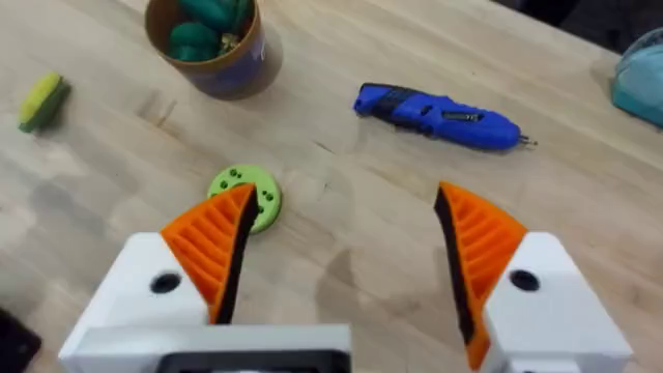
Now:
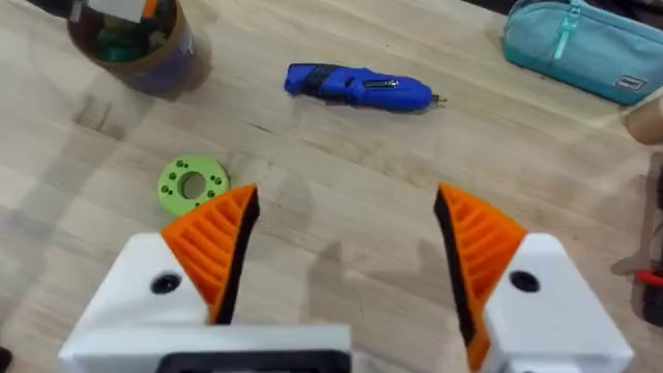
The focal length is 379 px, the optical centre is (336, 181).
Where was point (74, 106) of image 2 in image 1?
[139, 98]
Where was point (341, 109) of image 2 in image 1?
[412, 137]
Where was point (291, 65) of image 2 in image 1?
[365, 84]
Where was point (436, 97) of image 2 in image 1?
[525, 139]
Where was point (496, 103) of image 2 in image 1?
[596, 153]
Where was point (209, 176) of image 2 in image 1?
[261, 191]
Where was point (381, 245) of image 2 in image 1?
[438, 298]
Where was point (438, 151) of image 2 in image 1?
[519, 200]
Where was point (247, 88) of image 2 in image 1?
[314, 102]
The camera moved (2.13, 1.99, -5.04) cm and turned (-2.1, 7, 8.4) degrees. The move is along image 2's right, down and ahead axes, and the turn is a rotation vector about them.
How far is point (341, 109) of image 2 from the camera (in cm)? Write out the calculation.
In image 1: (412, 137)
Lens distortion: small
Without the rotation = (412, 137) rotated by (2.1, -7, -8.4) degrees = (357, 117)
Shift in x = 357 - 341 = 16 px
Pixels from centre = 357 - 336 = 21 px
Depth = (focal length × move right - pixels from centre × move ahead) / shift = (379 × 2.13 - 21 × (-5.04)) / 16 = (807.27 - (-105.84)) / 16 = 913.11 / 16 = 57.1 cm
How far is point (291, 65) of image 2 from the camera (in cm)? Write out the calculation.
In image 1: (365, 84)
Lens distortion: small
Without the rotation = (365, 84) rotated by (2.1, -7, -8.4) degrees = (303, 69)
Shift in x = 303 - 291 = 12 px
Pixels from centre = 303 - 336 = -33 px
Depth = (focal length × move right - pixels from centre × move ahead) / shift = (379 × 2.13 - (-33) × (-5.04)) / 12 = (807.27 - 166.32) / 12 = 640.95 / 12 = 53.4 cm
